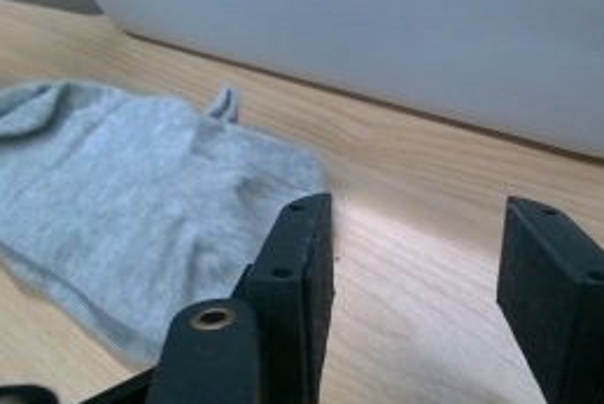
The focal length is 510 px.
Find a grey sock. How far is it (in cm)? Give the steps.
Position in the image: (122, 192)
Edge pixels: (26, 279), (185, 105)
Size in the image = sqrt((185 - 26)^2 + (279 - 105)^2) = 236 px
Physical size: about 8.2 cm
Distance = focal length * physical size / size in the image = 510 * 8.2 / 236 = 17.7 cm
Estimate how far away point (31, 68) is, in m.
0.263
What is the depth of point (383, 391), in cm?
12.6
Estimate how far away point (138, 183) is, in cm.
17.6
